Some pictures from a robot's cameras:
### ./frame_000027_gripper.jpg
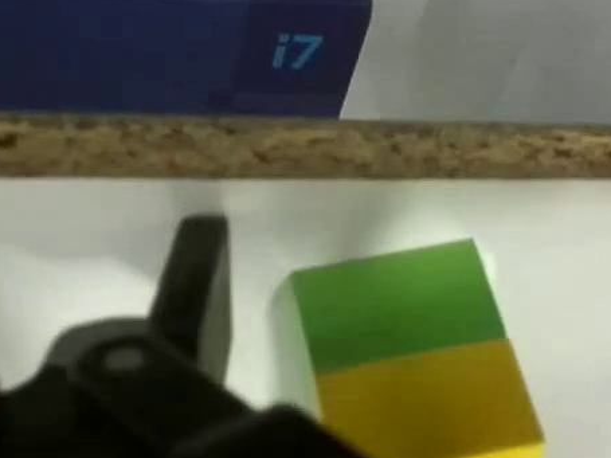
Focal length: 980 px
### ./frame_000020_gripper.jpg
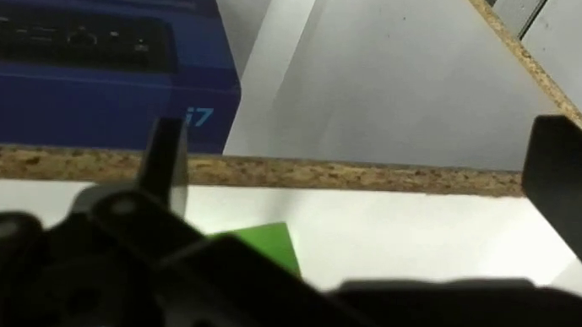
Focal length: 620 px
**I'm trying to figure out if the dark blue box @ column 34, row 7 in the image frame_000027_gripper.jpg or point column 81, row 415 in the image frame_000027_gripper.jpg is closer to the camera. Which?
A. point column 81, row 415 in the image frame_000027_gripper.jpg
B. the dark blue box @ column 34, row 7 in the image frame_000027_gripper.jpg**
A. point column 81, row 415 in the image frame_000027_gripper.jpg

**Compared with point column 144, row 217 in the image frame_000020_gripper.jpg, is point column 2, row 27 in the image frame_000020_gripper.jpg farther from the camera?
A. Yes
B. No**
A. Yes

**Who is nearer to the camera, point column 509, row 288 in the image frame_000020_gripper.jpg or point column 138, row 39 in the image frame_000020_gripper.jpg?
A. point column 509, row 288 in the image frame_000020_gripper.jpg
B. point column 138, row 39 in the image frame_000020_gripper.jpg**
A. point column 509, row 288 in the image frame_000020_gripper.jpg

